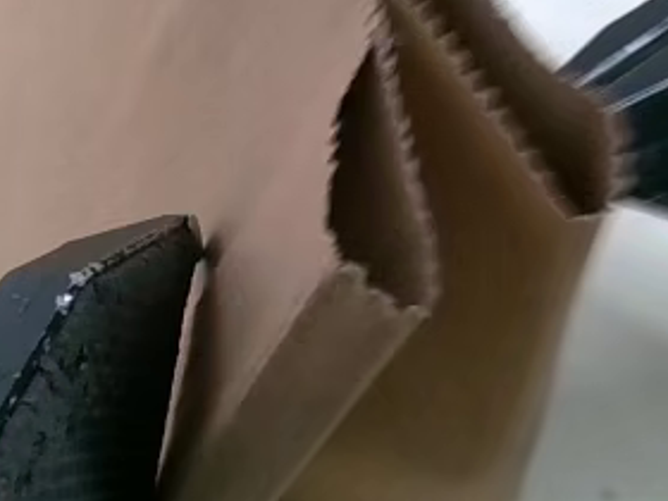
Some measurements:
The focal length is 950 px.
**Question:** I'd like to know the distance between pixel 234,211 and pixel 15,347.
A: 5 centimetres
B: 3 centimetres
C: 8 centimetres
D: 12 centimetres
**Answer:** B

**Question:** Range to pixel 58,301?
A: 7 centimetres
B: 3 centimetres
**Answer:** A

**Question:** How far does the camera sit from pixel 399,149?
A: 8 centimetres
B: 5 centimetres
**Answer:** A

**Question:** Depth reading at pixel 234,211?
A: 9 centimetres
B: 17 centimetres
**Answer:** A

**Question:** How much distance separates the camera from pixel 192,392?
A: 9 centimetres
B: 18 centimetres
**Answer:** A

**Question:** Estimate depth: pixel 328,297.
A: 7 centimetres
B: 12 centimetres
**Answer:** A

